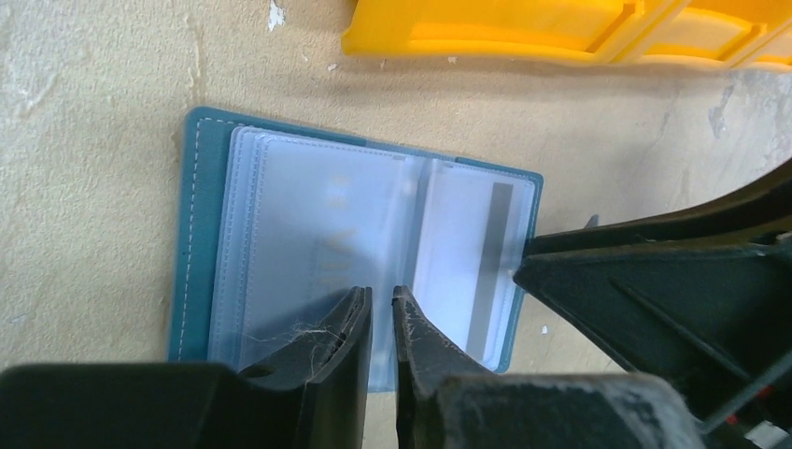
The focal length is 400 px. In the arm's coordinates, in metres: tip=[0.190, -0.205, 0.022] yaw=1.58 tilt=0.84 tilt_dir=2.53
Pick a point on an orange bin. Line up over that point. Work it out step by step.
Orange bin: at (702, 33)
Where the gripper would land: (363, 286)
Offset right in the image ~ 0.152 m
Offset up in the image ~ 0.109 m
Image right, in the arm's axes = (cos(yaw), sin(yaw)) = (cos(1.58), sin(1.58)) = (-0.009, 1.000)
Image up, in the arm's axes = (-sin(yaw), cos(yaw)) = (-1.000, -0.009)
Move = offset right * image right + offset up * image up = 0.152 * (-0.009, 1.000) + 0.109 * (-1.000, -0.009) = (-0.110, 0.151) m
New position = tip + move = (0.190, -0.205) + (-0.110, 0.151) = (0.080, -0.054) m
Distance to move = sqrt((-0.110)**2 + 0.151**2) = 0.187 m
Lined up before the move (within 0.02 m)? 0.187 >= 0.02, so no
